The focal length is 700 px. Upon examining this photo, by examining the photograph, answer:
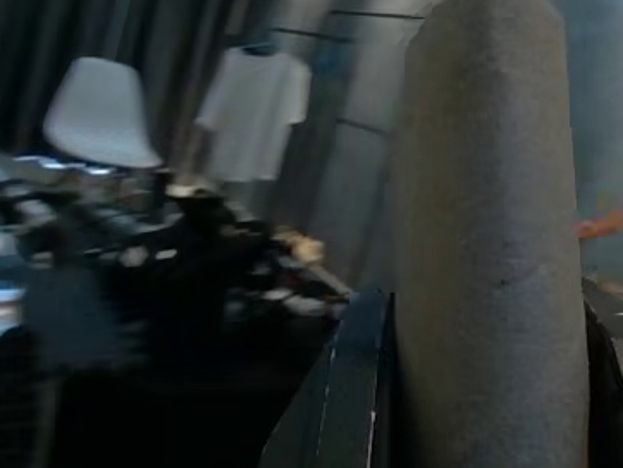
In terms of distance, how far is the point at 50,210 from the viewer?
3.874ft

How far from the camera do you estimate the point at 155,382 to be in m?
0.928

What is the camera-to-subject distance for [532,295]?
0.244ft

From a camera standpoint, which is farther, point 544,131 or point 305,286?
point 305,286

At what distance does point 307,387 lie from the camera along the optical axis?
7.8 centimetres

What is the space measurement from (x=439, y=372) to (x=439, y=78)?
3.8 centimetres

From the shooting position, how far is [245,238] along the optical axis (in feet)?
3.439

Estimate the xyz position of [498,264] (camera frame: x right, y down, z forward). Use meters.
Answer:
(0.021, 0.003, 0.076)

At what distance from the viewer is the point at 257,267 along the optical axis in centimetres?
108.5

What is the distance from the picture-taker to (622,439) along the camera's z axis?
0.225 feet

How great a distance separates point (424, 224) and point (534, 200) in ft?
0.044

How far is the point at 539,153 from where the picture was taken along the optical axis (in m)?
0.082

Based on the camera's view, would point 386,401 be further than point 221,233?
No

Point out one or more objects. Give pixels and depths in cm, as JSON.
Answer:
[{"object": "cardboard tube", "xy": [487, 296], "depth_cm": 7.5}]

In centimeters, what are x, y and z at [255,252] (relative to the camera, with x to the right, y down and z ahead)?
(-7.9, 2.5, 106.1)

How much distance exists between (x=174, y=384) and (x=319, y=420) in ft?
2.971

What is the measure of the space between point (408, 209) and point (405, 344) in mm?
17
